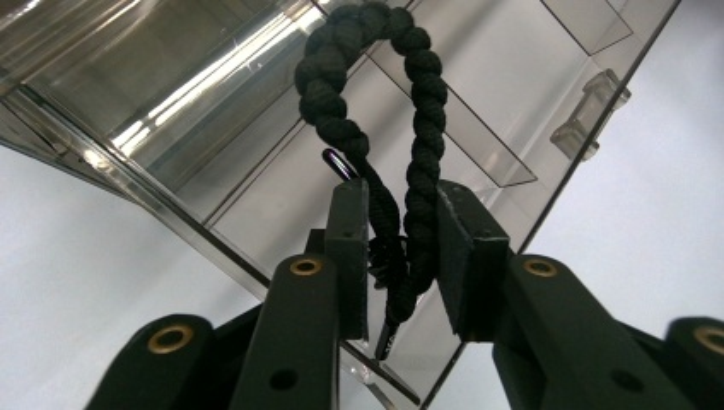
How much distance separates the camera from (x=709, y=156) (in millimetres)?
245

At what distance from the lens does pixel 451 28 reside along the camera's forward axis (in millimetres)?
213

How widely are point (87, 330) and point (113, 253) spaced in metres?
0.03

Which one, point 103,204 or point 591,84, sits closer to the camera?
point 591,84

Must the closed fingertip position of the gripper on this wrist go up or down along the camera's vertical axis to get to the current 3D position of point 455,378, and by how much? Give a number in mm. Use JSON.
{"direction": "down", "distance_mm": 78}

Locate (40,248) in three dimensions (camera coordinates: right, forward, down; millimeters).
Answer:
(-129, 147, 18)

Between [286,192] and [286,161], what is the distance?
0.01m

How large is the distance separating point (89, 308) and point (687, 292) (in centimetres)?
31.5

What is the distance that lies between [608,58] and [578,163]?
0.05m

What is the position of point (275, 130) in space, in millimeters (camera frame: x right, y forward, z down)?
(-41, 178, -35)

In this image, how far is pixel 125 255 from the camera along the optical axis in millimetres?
154

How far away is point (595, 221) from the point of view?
0.21 meters

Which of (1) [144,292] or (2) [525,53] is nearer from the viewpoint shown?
(1) [144,292]

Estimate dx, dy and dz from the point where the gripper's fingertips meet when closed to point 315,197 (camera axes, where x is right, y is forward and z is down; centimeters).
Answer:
(-3.2, 6.5, -1.0)

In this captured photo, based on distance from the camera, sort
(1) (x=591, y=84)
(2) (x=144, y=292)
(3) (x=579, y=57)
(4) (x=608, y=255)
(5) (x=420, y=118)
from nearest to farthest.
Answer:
(5) (x=420, y=118) → (1) (x=591, y=84) → (2) (x=144, y=292) → (4) (x=608, y=255) → (3) (x=579, y=57)

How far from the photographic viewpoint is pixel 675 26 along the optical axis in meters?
0.26

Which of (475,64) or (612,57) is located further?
(475,64)

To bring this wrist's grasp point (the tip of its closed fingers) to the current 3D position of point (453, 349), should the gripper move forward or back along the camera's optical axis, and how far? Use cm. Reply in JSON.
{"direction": "back", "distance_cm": 3.1}

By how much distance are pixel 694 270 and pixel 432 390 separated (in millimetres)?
234

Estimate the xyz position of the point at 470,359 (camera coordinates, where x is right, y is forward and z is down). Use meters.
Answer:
(0.054, 0.182, 0.077)

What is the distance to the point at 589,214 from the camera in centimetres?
21.4

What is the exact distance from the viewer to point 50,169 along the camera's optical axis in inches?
6.01

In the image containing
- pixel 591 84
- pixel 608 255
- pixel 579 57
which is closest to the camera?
pixel 591 84

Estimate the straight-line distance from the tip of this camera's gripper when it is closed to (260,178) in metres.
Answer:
0.09

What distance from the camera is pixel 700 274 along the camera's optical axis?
22.6 cm

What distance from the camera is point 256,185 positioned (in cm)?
17.2

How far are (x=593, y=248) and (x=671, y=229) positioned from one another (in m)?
0.06
